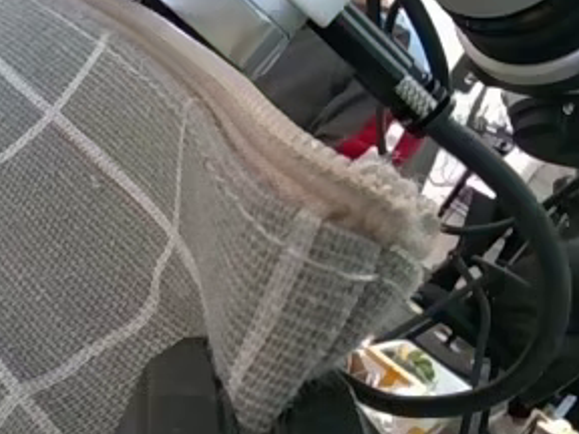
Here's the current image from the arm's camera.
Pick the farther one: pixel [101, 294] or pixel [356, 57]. pixel [356, 57]
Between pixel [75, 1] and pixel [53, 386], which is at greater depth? pixel [75, 1]
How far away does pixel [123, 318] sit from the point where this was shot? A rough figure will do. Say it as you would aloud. twelve centimetres
